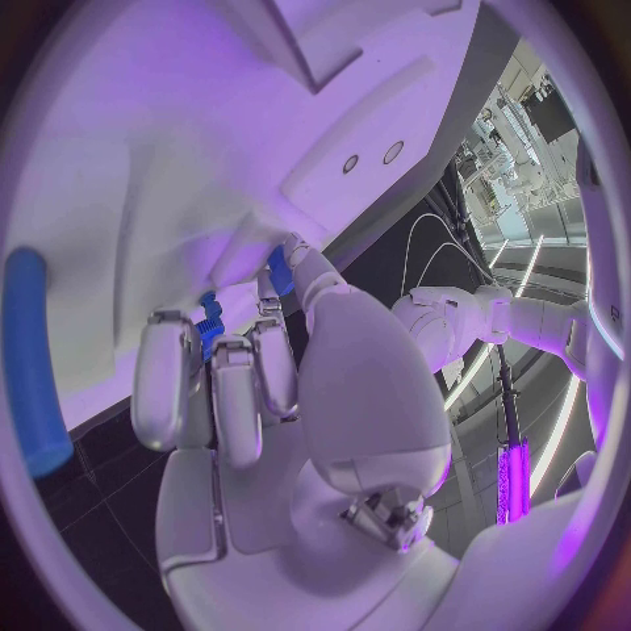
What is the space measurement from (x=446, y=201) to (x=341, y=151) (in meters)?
0.750

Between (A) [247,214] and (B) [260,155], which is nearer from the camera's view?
(B) [260,155]

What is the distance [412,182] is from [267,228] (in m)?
0.287

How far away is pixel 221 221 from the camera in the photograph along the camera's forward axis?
81mm

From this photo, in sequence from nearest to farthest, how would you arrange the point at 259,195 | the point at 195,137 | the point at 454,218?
1. the point at 195,137
2. the point at 259,195
3. the point at 454,218

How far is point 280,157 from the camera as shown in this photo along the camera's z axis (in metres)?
0.072

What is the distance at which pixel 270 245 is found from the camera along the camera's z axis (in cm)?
12.4

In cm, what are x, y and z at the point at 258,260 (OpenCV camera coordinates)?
(-3.9, -3.3, 13.0)

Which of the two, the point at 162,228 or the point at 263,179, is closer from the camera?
the point at 162,228

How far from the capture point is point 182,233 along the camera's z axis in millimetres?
66

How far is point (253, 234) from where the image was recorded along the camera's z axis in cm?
10.0

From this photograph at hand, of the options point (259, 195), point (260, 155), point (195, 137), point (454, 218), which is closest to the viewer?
point (195, 137)

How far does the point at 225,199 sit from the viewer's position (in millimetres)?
71

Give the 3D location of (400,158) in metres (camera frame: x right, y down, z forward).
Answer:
(0.087, -0.121, 0.132)

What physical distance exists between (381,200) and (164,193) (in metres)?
0.270

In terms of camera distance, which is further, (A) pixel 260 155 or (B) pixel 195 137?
(A) pixel 260 155

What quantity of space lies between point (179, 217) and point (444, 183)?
84.0 cm

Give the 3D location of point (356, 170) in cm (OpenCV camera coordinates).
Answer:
(3.4, -8.3, 10.9)

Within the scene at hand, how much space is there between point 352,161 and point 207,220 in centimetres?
9.2

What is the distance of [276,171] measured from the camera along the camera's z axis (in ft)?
0.258

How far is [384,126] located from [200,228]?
116mm

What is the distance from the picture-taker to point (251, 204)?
8.7 centimetres

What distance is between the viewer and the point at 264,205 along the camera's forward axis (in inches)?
3.75
